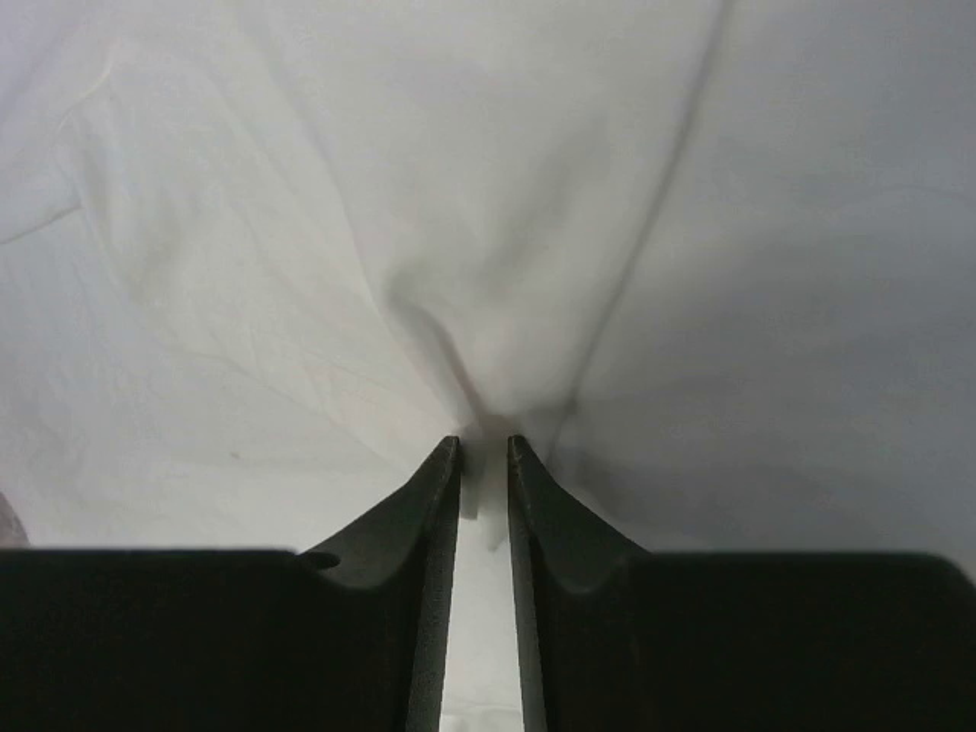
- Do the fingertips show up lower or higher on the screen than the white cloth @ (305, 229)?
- The fingertips are lower in the picture.
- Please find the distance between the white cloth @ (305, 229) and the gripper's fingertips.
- The white cloth @ (305, 229) sits 0.074 m from the gripper's fingertips.
